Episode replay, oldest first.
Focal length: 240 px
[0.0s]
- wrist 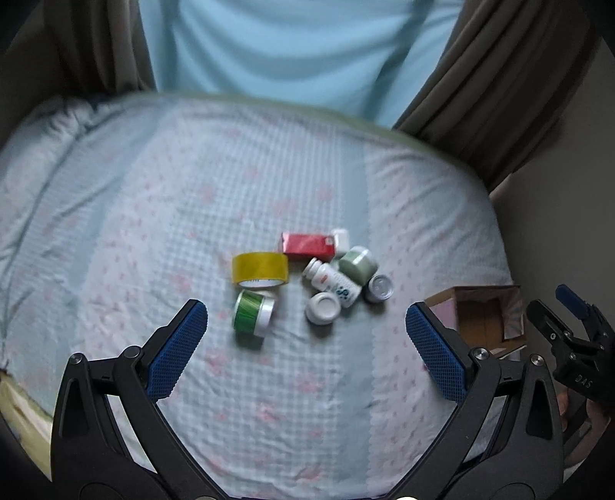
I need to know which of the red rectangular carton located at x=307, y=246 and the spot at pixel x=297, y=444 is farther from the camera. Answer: red rectangular carton located at x=307, y=246
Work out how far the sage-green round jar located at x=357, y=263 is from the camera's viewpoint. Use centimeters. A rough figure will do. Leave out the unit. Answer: 45
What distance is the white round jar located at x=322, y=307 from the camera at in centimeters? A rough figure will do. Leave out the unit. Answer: 41
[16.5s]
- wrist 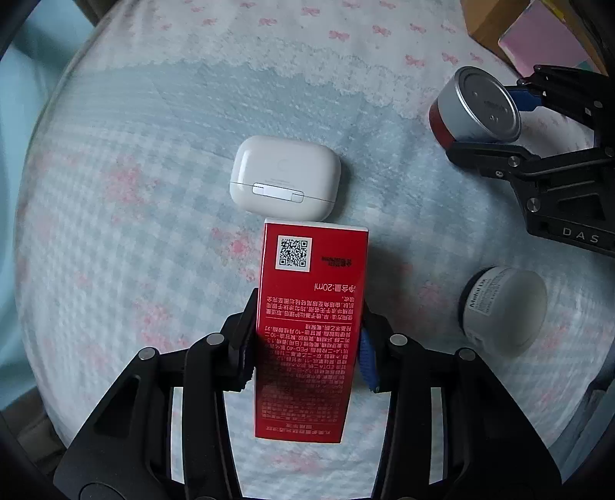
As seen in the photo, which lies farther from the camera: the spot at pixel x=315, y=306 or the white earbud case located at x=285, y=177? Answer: white earbud case located at x=285, y=177
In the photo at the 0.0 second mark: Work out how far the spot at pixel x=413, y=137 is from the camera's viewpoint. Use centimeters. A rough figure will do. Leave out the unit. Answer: 75
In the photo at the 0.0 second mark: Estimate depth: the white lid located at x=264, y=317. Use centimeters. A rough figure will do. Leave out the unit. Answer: 35
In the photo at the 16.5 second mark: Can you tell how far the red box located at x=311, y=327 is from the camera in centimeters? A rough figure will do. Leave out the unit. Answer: 9
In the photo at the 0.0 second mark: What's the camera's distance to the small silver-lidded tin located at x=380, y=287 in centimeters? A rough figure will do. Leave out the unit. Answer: 46
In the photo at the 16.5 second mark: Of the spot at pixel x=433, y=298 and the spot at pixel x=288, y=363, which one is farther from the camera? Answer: spot at pixel x=433, y=298
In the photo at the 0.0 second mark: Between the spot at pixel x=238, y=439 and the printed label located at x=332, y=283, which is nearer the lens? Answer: spot at pixel x=238, y=439
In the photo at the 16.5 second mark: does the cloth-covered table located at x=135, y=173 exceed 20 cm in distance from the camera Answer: no
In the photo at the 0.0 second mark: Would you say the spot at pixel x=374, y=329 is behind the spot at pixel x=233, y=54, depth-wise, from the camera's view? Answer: no
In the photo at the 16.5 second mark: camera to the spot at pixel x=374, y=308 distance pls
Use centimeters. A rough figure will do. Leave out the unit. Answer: 14
